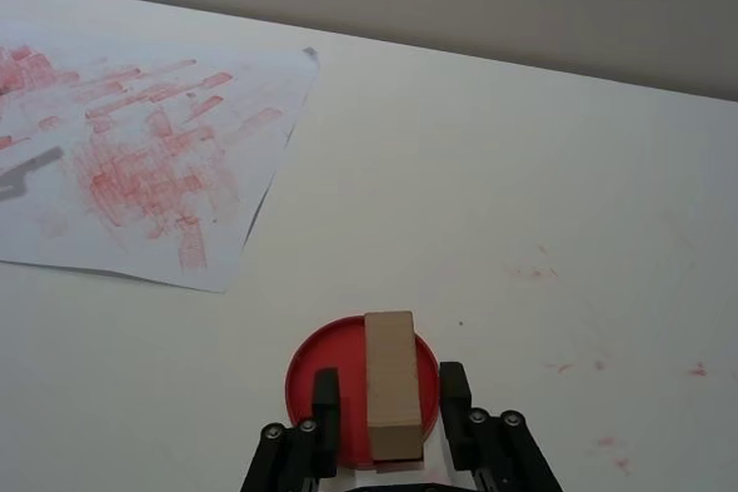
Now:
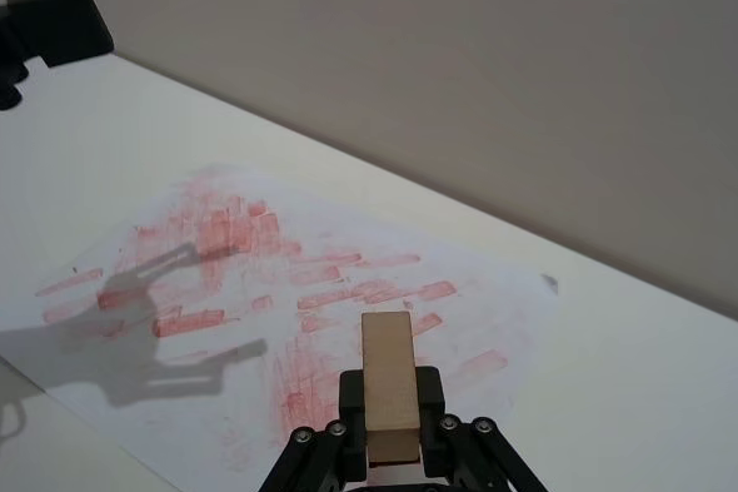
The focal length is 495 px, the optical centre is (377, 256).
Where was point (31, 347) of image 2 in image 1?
out of view
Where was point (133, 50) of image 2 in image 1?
out of view
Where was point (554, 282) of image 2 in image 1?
[314, 52]
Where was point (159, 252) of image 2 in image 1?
out of view
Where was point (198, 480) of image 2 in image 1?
[22, 254]
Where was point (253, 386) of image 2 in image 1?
[58, 180]
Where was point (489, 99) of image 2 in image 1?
out of view
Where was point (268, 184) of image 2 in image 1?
[27, 31]
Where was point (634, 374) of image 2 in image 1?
[378, 99]
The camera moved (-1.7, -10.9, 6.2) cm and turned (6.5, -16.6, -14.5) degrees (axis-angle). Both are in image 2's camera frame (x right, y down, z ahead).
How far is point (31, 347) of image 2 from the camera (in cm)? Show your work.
Same point in image 1: out of view, so can't triangulate
Depth ≈ 28.3 cm
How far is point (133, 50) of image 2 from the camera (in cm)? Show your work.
Same point in image 1: out of view, so can't triangulate
Depth ≈ 48.4 cm
